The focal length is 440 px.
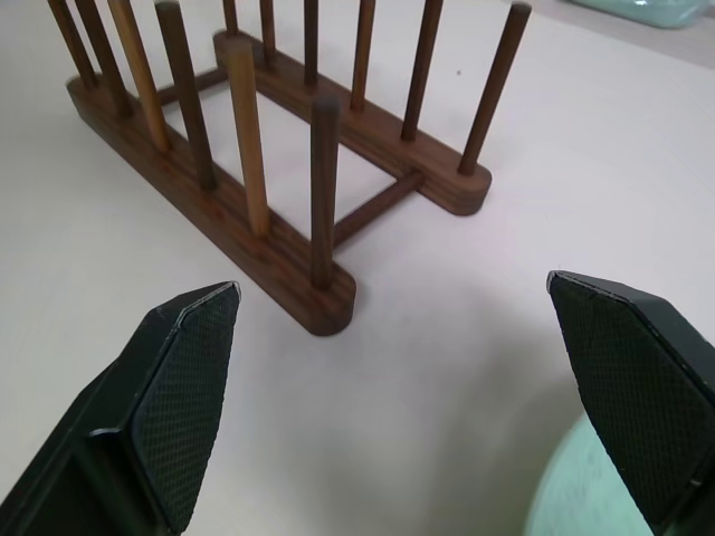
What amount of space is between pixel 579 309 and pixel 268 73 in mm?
243

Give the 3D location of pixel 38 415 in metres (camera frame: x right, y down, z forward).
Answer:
(-0.105, 0.050, 0.147)

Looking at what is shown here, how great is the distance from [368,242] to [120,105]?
0.148 m

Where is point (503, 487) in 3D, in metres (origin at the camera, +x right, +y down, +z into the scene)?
(0.048, 0.069, 0.138)

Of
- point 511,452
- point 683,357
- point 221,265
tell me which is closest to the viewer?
point 683,357

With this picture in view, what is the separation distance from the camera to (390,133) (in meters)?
0.240

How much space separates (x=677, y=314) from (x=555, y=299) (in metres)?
0.029

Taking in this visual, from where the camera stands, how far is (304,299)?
16.7 centimetres

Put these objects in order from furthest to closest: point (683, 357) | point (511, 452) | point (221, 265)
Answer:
1. point (221, 265)
2. point (511, 452)
3. point (683, 357)

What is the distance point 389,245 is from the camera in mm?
203

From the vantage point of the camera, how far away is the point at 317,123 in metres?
0.119

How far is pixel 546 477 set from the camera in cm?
12.1

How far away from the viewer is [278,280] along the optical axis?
0.571 feet

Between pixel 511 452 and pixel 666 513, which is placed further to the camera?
pixel 511 452

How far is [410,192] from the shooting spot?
22.3 centimetres

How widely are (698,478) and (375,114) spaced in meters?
0.225

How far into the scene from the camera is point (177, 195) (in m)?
0.203

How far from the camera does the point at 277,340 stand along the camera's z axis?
0.558 ft

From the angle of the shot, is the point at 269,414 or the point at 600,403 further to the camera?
the point at 269,414

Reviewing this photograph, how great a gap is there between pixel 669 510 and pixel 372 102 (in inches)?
9.36

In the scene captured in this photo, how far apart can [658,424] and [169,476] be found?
0.244 feet

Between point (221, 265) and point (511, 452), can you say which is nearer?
point (511, 452)

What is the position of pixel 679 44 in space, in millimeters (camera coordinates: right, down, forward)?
(265, -182, 353)
